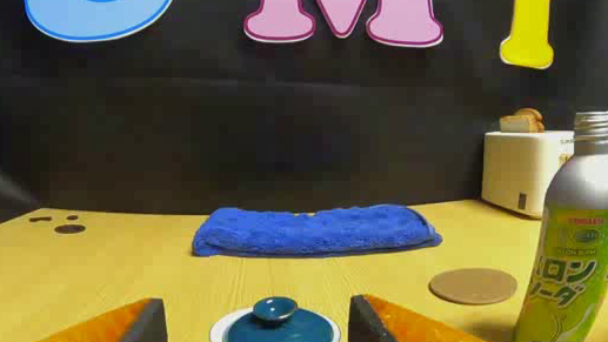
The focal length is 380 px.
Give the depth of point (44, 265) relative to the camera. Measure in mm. Around 385 millimeters
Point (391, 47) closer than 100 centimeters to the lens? Yes
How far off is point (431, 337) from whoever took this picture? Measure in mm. Around 113 millimeters
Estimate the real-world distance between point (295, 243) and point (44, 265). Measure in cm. Around 33.6 centimeters
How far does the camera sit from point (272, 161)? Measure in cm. Around 66.5 centimeters
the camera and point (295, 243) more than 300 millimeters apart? Yes
